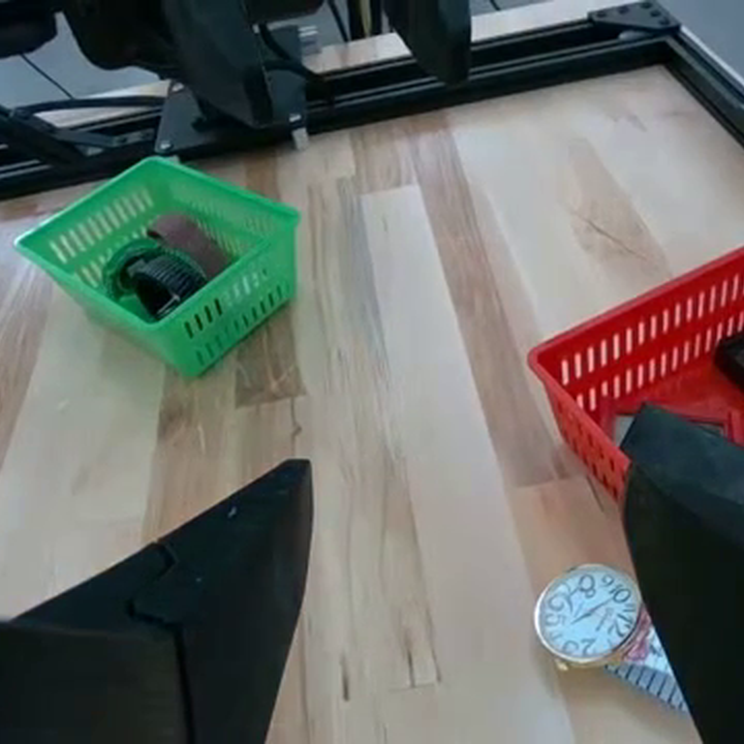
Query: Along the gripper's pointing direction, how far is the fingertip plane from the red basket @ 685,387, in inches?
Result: 8.5 inches
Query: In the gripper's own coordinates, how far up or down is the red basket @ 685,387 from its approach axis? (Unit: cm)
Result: Down by 6.8 centimetres
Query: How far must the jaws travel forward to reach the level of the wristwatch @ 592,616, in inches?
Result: 4.1 inches
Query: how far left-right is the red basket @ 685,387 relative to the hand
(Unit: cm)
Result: Right by 12.8 centimetres
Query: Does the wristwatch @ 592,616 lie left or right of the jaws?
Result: Right
